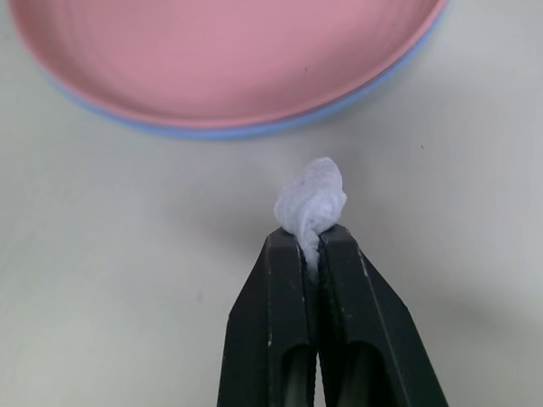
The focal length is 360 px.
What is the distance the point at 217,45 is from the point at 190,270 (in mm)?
105

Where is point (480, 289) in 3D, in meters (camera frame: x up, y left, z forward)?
(-0.032, -0.077, 0.129)

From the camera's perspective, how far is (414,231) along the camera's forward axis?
0.137 meters

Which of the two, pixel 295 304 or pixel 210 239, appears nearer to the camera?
pixel 295 304

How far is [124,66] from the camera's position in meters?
0.167

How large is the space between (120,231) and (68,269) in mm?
26

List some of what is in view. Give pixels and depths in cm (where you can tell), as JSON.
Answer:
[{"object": "blue plate", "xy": [209, 131]}, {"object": "small white wad", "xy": [312, 199], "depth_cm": 8.6}]

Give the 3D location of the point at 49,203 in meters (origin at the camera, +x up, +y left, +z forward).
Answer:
(0.000, 0.099, 0.154)

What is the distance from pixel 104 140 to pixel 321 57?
4.09 inches

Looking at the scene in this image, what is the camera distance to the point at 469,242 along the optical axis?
0.448 ft

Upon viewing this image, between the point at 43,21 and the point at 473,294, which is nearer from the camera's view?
the point at 473,294

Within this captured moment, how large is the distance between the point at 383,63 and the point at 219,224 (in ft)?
0.302

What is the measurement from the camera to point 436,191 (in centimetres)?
14.3

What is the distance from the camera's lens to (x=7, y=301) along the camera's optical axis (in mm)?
142

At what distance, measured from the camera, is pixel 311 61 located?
0.157 m

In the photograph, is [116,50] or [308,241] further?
[116,50]

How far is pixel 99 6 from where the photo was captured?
0.593 feet

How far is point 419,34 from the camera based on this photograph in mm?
148
